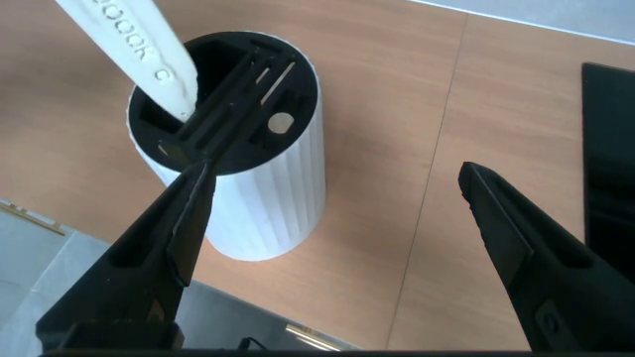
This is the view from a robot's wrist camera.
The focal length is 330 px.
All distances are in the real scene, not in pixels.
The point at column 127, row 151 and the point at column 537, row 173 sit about 58.8 cm from each other.
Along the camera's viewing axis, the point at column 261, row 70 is 27.1 cm out.
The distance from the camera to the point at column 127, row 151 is 48.3 cm.
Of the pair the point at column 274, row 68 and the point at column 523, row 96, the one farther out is the point at column 523, row 96.
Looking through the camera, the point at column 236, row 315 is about 109.9 cm away.
